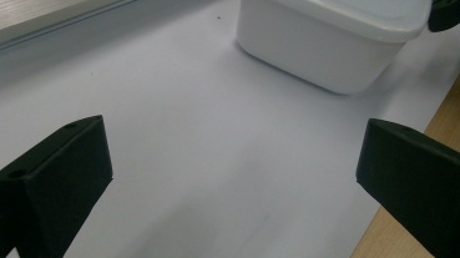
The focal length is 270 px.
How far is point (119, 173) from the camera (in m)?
0.153
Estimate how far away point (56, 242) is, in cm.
6.7
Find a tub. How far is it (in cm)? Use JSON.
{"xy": [332, 35], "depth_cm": 17.4}
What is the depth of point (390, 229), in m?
0.161
